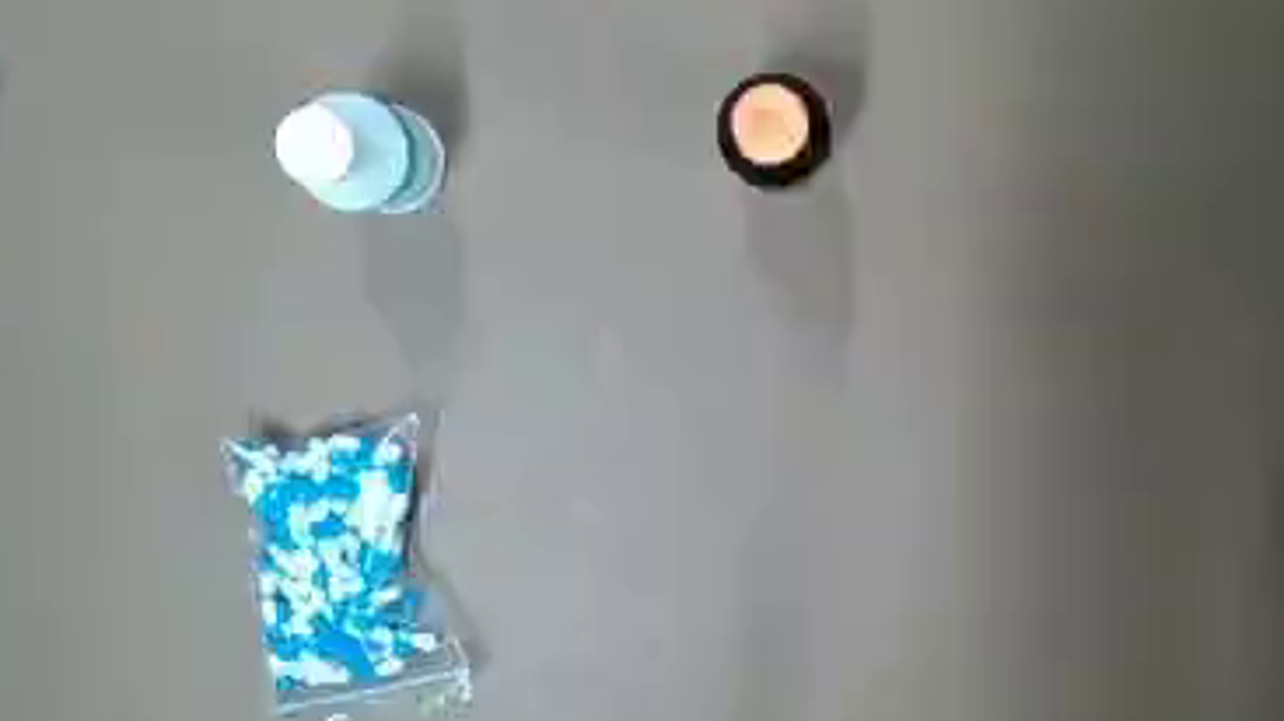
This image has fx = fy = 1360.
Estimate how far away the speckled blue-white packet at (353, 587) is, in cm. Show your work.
Real size ≈ 12.9 cm
Endpoints: (325, 431), (374, 700)
Apparent size = sqrt((374 - 325)^2 + (700 - 431)^2) = 273 px
Depth = focal length * real size / apparent size = 1360 * 12.9 / 273 = 64.3 cm
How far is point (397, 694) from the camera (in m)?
0.641
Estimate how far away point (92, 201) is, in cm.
60.5
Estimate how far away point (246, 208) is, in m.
0.606
